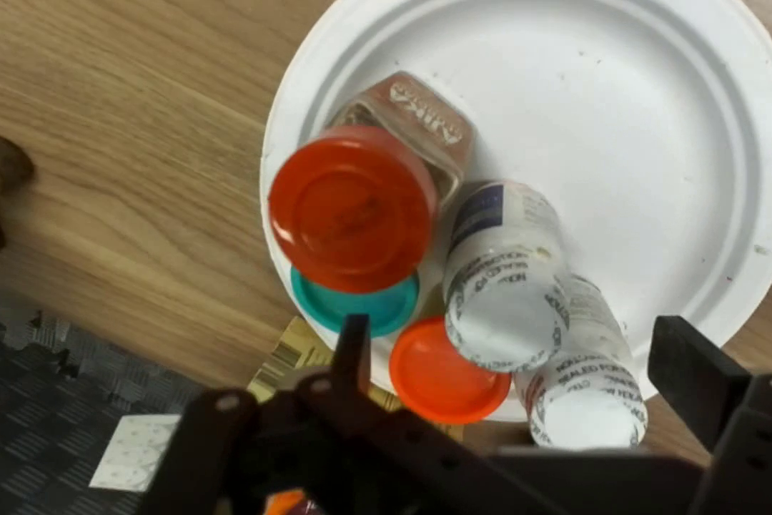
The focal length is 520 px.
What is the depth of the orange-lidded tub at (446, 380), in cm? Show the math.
Real span ≈ 5.0 cm
Opposite edges: (397, 339), (487, 416)
Span in the image = √((487 − 397)² + (416 − 339)²) = 118 px
Depth = focal length × real span ÷ span in the image = 520 × 5.0 ÷ 118 = 22.0 cm
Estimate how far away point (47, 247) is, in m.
0.291
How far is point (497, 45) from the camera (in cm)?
20.7
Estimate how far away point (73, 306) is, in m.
0.308
